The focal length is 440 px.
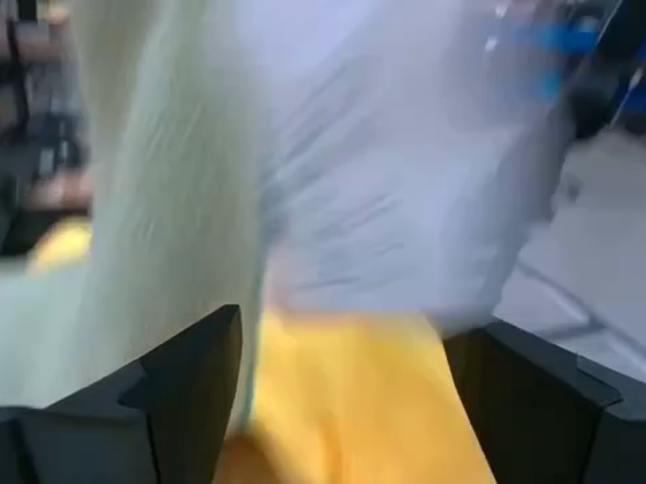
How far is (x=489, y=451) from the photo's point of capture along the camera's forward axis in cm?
8.7

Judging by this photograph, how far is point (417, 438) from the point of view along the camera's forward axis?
0.249 m

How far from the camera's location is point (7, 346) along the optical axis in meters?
0.236

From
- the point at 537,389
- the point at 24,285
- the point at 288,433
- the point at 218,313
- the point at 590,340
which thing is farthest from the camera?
the point at 590,340

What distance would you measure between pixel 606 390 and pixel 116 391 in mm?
70

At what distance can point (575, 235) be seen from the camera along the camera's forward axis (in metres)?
2.348

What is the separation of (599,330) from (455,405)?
1.733 m

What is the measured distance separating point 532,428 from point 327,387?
20.9 centimetres

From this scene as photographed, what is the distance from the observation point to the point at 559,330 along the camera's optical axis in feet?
5.462

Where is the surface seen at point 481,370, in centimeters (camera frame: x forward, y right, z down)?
(8.8, 3.1, 2.6)

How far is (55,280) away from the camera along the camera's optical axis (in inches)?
10.80

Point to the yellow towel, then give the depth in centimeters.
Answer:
(364, 390), 27.3 centimeters

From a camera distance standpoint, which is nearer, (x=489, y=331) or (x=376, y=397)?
(x=489, y=331)

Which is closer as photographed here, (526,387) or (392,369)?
(526,387)

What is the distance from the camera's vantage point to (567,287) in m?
1.925

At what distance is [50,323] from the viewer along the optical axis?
24.9 cm

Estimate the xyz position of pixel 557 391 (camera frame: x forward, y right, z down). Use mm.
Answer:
(66, 35, 22)

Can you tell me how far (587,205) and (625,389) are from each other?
10.154ft
